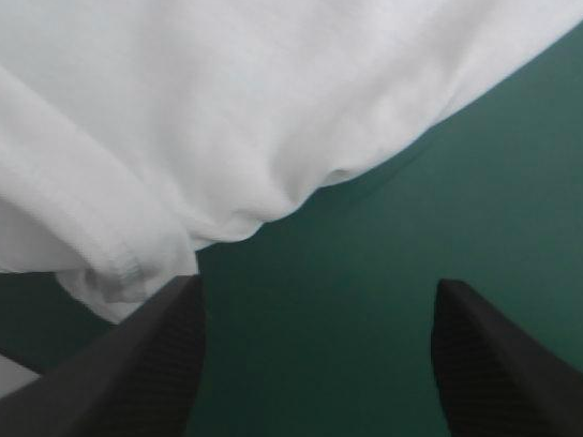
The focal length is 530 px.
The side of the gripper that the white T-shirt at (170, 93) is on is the left.
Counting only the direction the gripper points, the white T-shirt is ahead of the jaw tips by 5.8 cm.
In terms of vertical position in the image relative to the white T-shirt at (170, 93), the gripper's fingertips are further down.
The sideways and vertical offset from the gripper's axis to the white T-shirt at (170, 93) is 4.5 cm to the left and 4.0 cm up.
